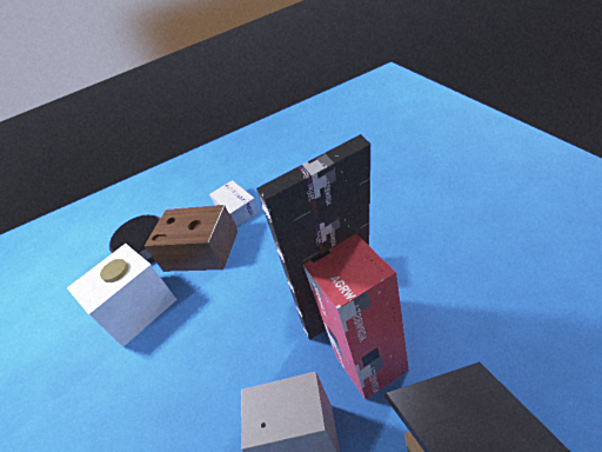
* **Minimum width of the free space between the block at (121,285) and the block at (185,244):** 0.6 in
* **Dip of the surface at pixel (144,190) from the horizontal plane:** 0 deg
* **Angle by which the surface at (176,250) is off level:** 88 deg
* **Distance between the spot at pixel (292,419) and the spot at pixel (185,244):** 11.1 in
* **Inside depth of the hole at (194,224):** 0.3 in
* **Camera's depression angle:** 42 deg
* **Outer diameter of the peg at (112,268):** 1.3 in
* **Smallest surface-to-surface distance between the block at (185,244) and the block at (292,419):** 8.5 in
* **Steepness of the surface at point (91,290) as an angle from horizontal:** 0 deg
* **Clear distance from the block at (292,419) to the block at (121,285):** 8.2 in
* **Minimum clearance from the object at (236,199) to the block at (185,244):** 0.3 in
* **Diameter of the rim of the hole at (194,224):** 0.8 in
